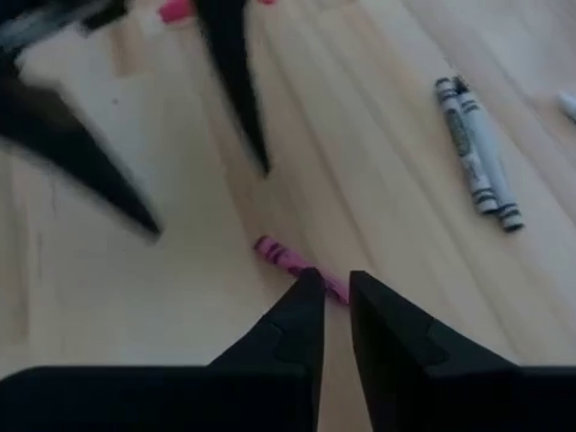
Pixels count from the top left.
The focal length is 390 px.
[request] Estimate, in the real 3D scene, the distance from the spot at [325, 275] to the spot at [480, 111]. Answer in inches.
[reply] 5 inches.
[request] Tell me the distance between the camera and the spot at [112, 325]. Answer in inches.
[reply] 7 inches.
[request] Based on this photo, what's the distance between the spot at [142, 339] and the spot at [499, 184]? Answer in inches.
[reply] 7 inches.
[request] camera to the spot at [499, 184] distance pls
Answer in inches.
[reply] 7 inches.
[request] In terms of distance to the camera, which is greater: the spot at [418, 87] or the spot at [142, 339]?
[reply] The spot at [418, 87].
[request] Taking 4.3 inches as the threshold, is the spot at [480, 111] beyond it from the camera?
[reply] Yes.
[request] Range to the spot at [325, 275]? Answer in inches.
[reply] 7 inches.
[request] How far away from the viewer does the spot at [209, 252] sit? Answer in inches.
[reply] 7 inches.
